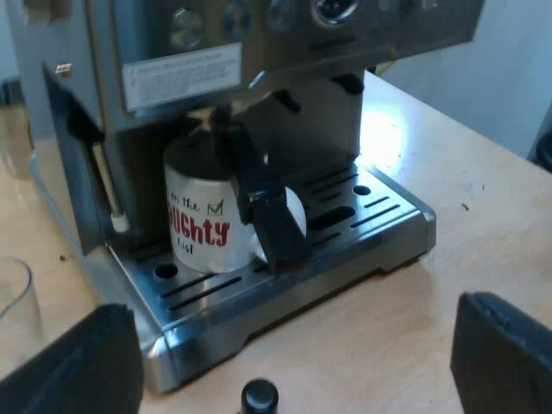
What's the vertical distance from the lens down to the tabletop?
37.0 centimeters
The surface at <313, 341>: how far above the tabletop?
0.0 centimeters
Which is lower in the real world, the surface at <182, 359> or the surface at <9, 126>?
the surface at <182, 359>
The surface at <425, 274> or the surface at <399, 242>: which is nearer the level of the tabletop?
the surface at <425, 274>
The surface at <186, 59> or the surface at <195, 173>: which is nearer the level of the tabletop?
the surface at <195, 173>
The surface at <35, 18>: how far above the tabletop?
26.1 centimeters
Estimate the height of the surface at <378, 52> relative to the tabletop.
23.3 centimeters
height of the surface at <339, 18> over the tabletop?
26.1 centimeters
